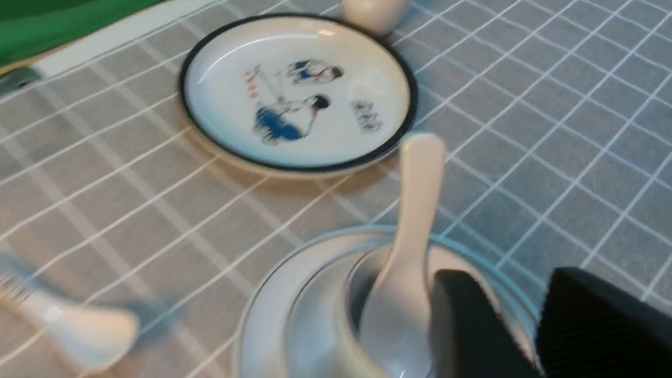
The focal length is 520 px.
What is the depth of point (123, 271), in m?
0.34
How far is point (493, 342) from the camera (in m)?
0.09
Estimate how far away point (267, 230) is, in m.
0.36
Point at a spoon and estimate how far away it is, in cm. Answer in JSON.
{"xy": [396, 311], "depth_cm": 25.1}
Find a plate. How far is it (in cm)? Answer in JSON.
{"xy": [301, 93], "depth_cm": 44.2}
